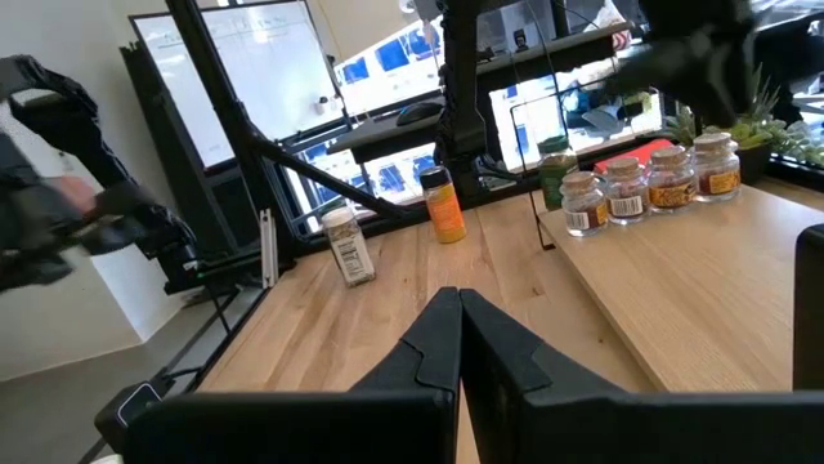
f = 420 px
1. Quick one: lateral offset from the jaws to the barcode @ [627, 206] (m)? Number only. Positive means right.
+0.195
2. depth of the barcode @ [627, 206]
In m, please. Number only.
0.415
